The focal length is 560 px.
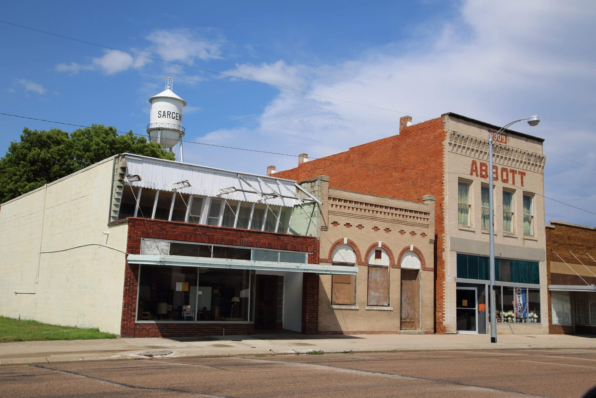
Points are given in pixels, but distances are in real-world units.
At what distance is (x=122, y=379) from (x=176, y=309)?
9428 millimetres

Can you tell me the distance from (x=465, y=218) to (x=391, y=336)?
829 cm

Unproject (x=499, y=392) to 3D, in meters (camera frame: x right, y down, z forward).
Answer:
(3.46, 3.32, 9.70)

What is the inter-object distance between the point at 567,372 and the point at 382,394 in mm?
6468

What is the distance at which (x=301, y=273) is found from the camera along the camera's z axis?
23.1 m

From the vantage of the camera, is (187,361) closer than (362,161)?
Yes

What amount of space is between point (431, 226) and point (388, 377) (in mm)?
16833

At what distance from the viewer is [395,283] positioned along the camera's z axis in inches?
1009

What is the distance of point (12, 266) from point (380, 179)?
19.8 meters

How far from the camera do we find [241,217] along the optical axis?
76.2 ft

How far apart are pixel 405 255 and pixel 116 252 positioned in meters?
13.4

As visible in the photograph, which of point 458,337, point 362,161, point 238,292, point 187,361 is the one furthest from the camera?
point 362,161

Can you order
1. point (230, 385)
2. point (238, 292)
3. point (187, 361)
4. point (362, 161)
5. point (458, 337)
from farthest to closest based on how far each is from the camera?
point (362, 161)
point (458, 337)
point (238, 292)
point (187, 361)
point (230, 385)

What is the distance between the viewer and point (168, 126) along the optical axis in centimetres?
4616

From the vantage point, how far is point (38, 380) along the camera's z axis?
32.3 feet

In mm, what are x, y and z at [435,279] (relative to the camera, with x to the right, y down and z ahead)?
(6876, 3992, 28141)

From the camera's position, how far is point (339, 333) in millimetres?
23641

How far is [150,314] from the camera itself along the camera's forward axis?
61.6 ft

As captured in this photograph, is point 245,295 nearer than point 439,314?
Yes

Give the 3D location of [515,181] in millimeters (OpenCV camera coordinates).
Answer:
(12087, -969, 31328)

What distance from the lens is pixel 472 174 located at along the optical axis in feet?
96.2

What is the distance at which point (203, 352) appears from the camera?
15.1 metres

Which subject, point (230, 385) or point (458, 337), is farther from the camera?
point (458, 337)
